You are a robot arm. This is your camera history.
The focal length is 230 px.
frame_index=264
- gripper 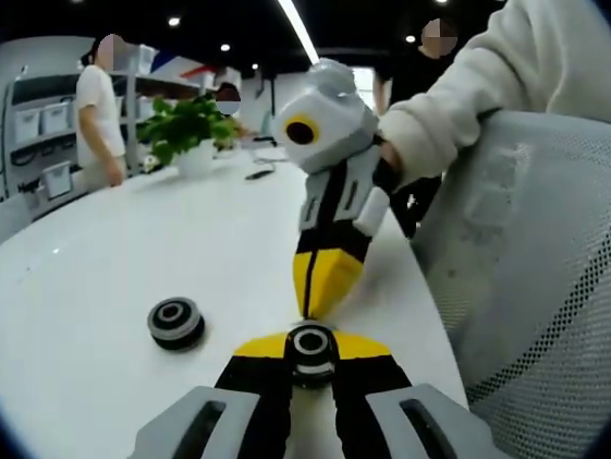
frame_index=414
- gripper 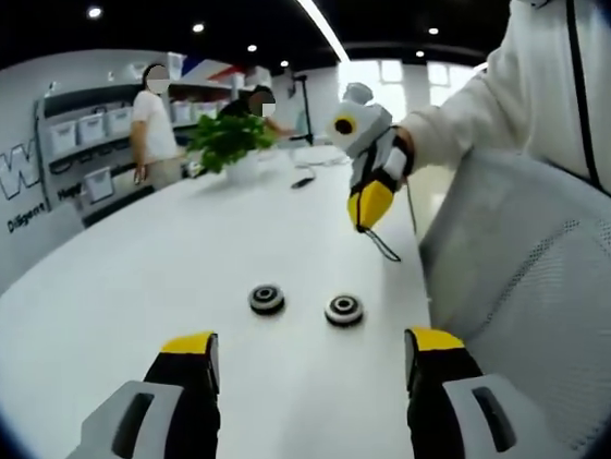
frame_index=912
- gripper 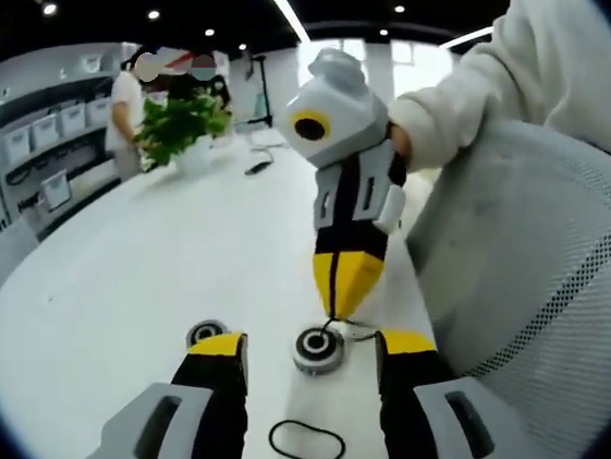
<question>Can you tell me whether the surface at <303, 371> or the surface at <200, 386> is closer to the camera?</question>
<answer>the surface at <200, 386></answer>
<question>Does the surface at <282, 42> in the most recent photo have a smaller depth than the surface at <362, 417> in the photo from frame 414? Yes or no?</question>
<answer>no</answer>
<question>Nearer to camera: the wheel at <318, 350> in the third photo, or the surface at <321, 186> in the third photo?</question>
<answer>the wheel at <318, 350> in the third photo</answer>
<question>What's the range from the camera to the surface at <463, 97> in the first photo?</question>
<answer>19 centimetres</answer>
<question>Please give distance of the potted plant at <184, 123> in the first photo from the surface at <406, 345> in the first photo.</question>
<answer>79 centimetres</answer>
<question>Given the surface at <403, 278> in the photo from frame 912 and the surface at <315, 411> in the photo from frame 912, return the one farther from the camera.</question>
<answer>the surface at <403, 278> in the photo from frame 912</answer>
